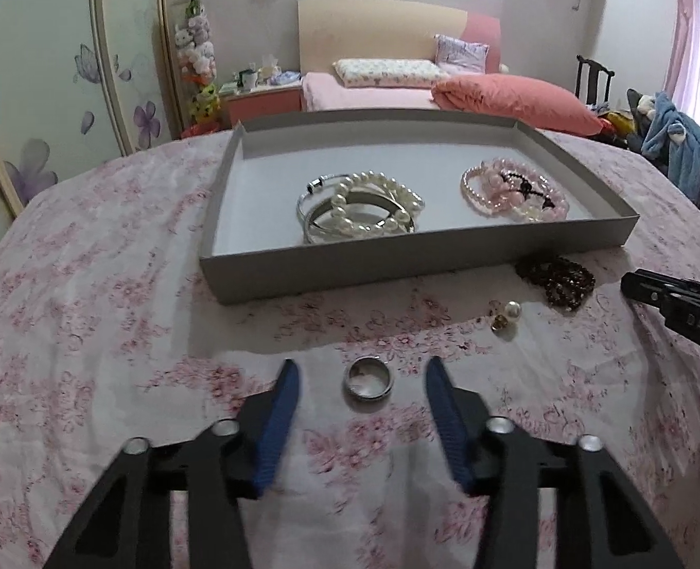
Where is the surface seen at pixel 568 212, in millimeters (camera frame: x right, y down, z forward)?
(197, -66, 233)

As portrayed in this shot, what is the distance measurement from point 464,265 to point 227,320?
0.14 meters

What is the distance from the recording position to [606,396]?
12.0 centimetres

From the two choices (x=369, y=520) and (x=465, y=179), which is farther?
(x=465, y=179)

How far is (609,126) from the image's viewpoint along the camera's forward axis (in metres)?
1.45

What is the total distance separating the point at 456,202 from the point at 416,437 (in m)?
0.18

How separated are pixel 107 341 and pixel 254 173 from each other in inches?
7.25

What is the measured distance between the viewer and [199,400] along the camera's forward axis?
12.7cm

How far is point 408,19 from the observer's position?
1.55 m

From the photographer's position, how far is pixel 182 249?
0.20 m

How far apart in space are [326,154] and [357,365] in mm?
214

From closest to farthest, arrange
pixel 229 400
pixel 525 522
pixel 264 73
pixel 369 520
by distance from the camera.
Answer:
pixel 525 522 < pixel 369 520 < pixel 229 400 < pixel 264 73

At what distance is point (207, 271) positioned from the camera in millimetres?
144

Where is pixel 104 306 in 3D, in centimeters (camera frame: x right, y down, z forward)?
(-16.0, 1.4, 16.1)

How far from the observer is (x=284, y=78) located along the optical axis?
5.339ft

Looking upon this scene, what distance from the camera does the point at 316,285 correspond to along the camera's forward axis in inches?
6.51

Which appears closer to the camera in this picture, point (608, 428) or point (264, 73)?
point (608, 428)

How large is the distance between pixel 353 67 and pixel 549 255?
1838mm

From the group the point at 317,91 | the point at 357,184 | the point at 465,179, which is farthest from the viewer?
the point at 317,91

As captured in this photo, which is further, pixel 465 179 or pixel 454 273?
pixel 465 179

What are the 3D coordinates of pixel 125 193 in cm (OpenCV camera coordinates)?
(-23.3, -9.4, 25.8)

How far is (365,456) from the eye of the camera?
11.3 centimetres

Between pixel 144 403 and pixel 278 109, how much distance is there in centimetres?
191.7
